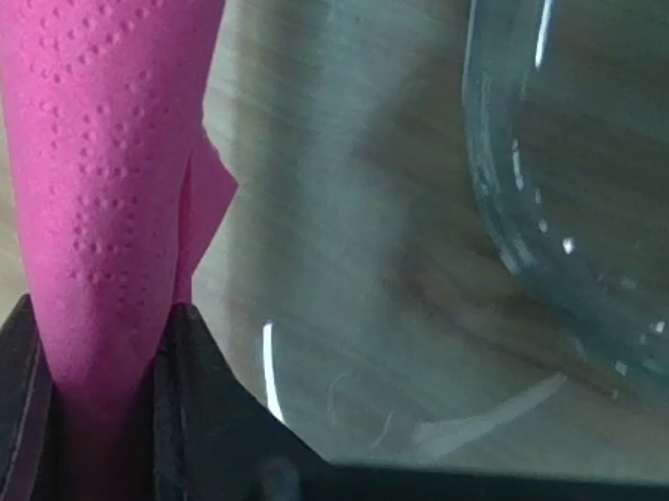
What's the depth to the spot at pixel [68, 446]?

Estimated at 10.6cm.

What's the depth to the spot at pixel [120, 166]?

Estimated at 9.2cm.

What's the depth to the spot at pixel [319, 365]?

Estimated at 20.3cm.

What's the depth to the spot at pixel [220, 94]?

Estimated at 19.6cm.

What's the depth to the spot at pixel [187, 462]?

Estimated at 8.6cm.

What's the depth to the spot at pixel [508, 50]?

Estimated at 17.4cm.

